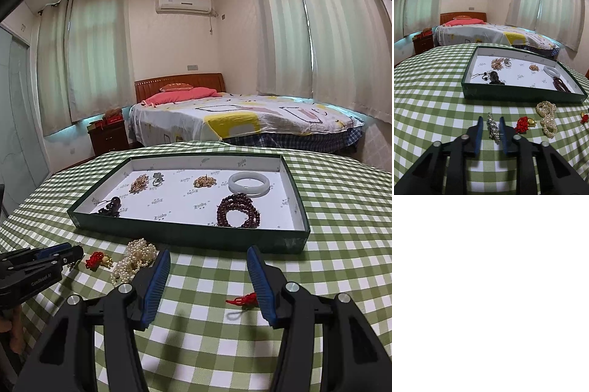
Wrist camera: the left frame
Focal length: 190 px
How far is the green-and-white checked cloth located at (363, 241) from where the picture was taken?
Around 16.1 cm.

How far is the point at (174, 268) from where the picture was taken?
Around 18.1 cm.

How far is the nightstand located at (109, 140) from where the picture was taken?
Around 197.7 cm.

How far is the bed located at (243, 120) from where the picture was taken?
Around 60.5 cm.

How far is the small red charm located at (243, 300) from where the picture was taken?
Around 13.6 cm.

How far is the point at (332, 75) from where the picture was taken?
Around 100.2 cm.

